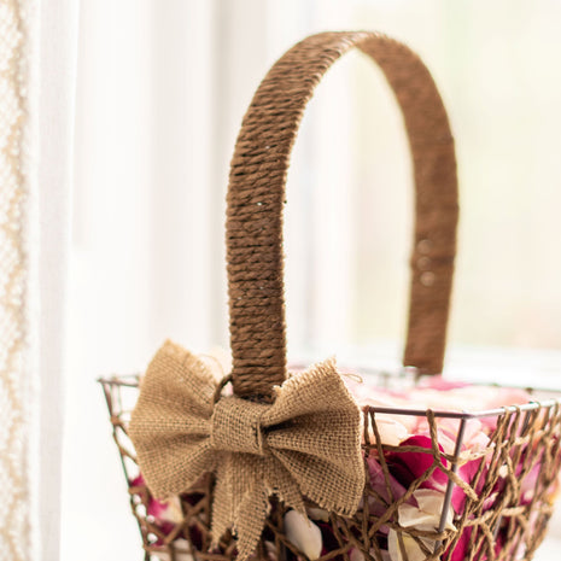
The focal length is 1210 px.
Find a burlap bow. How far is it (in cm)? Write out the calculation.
Location: (249, 443)
Edges: (133, 419), (362, 467)
Apparent size = √((362 − 133)² + (467 − 419)²) = 234 px
Physical size ≈ 10.4 cm
Distance = focal length × physical size / apparent size = 1210 × 10.4 / 234 = 53.8 cm
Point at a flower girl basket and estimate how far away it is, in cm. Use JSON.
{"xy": [317, 427], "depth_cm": 52.7}
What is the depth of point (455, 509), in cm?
53.3
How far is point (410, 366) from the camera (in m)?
0.73
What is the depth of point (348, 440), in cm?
51.8
